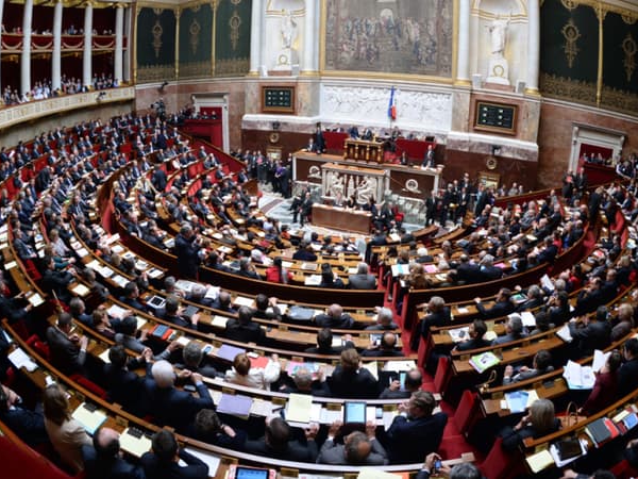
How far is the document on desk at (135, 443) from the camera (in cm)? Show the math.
Endpoints: (120, 434), (148, 451)
Physical size ≈ 30.2 cm
Size in pixels = sqrt((148 - 120)^2 + (451 - 434)^2) = 33 px
Focal length ≈ 540 px
Depth = focal length * physical size / size in pixels = 540 * 30.2 / 33 = 494.2 cm
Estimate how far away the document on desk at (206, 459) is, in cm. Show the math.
Endpoints: (188, 447), (214, 476)
Physical size ≈ 35.2 cm
Size in pixels = sqrt((214 - 188)^2 + (476 - 447)^2) = 39 px
Depth = focal length * physical size / size in pixels = 540 * 35.2 / 39 = 487.4 cm
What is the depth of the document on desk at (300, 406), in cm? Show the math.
Endpoints: (299, 394), (299, 423)
Physical size ≈ 30.3 cm
Size in pixels = 423 - 394 = 29 px
Depth = focal length * physical size / size in pixels = 540 * 30.3 / 29 = 564.2 cm
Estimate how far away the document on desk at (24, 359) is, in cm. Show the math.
Endpoints: (12, 351), (32, 371)
Physical size ≈ 32.5 cm
Size in pixels = sqrt((32 - 12)^2 + (371 - 351)^2) = 28 px
Depth = focal length * physical size / size in pixels = 540 * 32.5 / 28 = 626.8 cm
